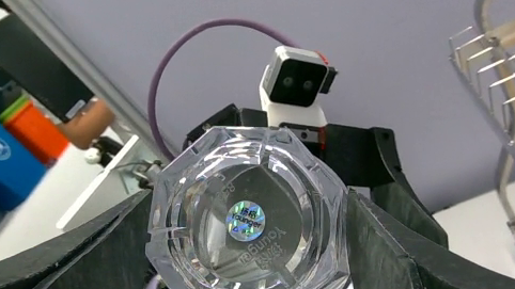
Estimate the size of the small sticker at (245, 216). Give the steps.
Real span ≈ 1.3 cm
Edges: (245, 201), (245, 241)
Apparent span = 241 − 201 = 40 px
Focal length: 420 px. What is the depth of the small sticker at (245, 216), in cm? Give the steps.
Depth = focal length × real span / apparent span = 420 × 1.3 / 40 = 13.7 cm
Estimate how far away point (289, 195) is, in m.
0.141
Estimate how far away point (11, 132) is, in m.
2.519
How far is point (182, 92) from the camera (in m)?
0.729
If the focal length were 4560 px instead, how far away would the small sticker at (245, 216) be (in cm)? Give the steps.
Depth = focal length × real span / apparent span = 4560 × 1.3 / 40 = 148.2 cm
